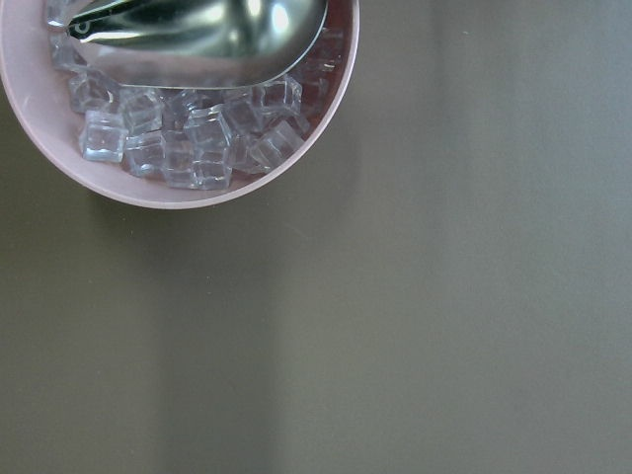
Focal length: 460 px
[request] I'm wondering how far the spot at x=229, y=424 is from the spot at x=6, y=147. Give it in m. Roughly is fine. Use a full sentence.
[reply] The real-world distance between the spot at x=6, y=147 and the spot at x=229, y=424 is approximately 0.27 metres.
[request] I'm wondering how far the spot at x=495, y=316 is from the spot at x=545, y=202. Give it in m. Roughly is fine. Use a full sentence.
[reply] The real-world distance between the spot at x=545, y=202 and the spot at x=495, y=316 is approximately 0.09 metres.
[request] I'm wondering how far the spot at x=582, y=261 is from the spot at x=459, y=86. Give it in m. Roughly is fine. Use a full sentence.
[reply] The real-world distance between the spot at x=459, y=86 and the spot at x=582, y=261 is approximately 0.16 metres.
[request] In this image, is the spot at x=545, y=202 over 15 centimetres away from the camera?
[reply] yes
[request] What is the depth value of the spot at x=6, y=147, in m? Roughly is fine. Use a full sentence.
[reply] In this image, the depth of the spot at x=6, y=147 is roughly 0.35 metres.
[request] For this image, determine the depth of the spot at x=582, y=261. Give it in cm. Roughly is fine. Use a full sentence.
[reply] Along the camera's viewing axis, the spot at x=582, y=261 is 33 centimetres out.
